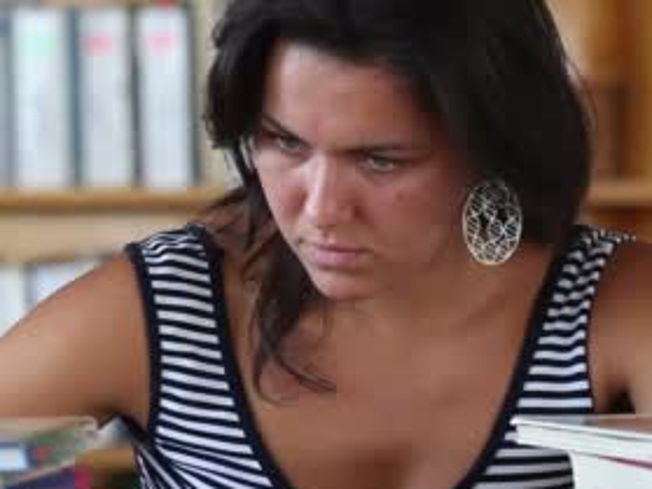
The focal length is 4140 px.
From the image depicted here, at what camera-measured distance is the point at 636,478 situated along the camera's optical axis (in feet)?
7.36

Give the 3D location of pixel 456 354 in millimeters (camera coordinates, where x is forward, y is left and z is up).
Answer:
(3490, -110, -93)

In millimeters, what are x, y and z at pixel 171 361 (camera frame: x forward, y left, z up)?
(3507, 131, -99)

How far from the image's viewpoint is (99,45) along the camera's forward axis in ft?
20.7

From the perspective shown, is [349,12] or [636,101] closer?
[349,12]

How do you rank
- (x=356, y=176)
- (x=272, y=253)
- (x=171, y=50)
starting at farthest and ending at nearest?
1. (x=171, y=50)
2. (x=272, y=253)
3. (x=356, y=176)

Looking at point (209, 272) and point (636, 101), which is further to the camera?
point (636, 101)

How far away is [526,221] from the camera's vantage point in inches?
134

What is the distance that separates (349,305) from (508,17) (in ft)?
1.52

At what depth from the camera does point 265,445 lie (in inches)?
136

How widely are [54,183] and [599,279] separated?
112 inches

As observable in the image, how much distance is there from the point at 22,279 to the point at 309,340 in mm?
2863

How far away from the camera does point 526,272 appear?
3.56 meters

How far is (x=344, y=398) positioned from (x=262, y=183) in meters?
0.39

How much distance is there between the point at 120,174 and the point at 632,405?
289 centimetres

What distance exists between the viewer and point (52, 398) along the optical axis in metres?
3.39

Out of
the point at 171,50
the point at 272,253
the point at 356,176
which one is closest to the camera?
the point at 356,176

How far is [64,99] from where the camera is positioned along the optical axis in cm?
631

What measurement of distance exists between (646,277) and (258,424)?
357 millimetres

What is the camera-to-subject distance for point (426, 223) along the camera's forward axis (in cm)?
315

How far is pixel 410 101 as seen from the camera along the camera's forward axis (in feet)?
9.97

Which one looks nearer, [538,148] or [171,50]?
[538,148]

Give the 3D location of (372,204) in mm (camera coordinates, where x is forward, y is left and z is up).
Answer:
(3051, -34, 29)
